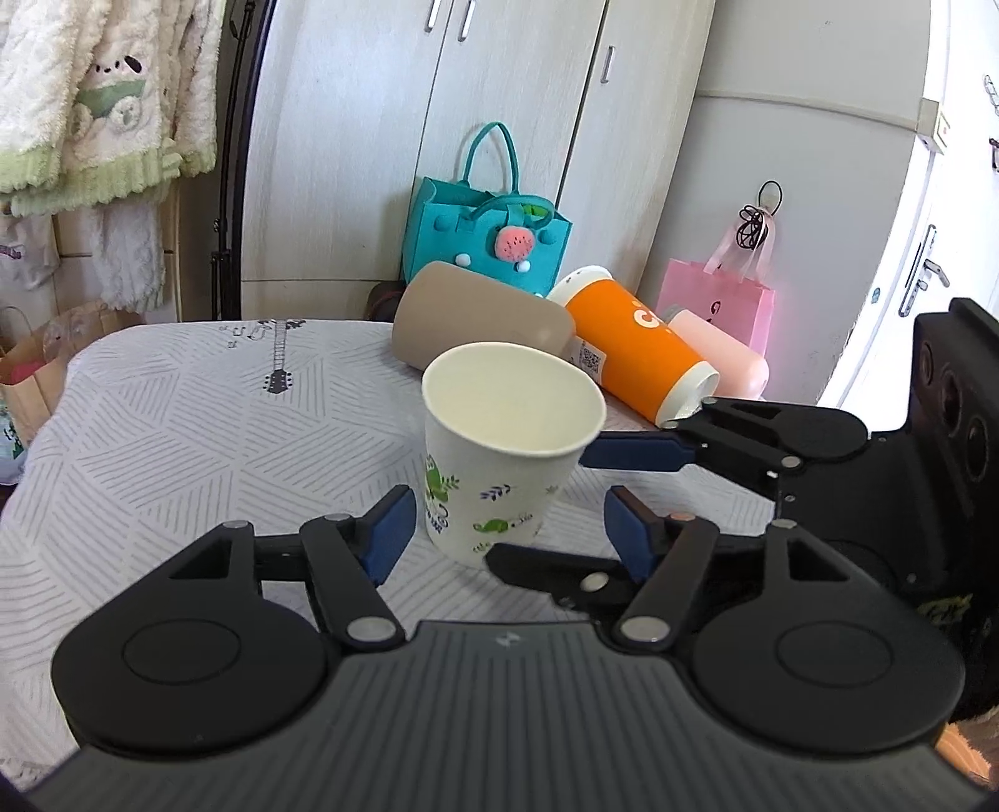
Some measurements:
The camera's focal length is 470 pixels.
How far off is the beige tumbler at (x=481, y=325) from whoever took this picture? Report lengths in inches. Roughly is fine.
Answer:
11 inches
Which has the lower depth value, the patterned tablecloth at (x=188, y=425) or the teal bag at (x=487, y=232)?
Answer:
the patterned tablecloth
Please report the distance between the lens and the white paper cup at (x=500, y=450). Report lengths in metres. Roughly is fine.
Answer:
0.14 metres
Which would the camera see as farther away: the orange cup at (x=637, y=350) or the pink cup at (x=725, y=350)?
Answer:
the pink cup
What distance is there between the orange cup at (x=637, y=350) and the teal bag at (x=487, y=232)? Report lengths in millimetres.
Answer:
540 millimetres
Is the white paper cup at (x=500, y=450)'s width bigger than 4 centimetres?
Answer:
yes
